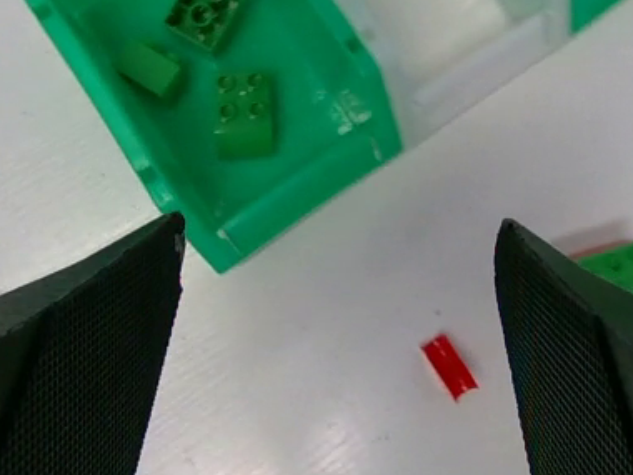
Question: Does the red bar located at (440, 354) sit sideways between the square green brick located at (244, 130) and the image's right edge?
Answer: yes

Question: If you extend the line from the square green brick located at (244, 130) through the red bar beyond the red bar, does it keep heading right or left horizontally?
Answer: right

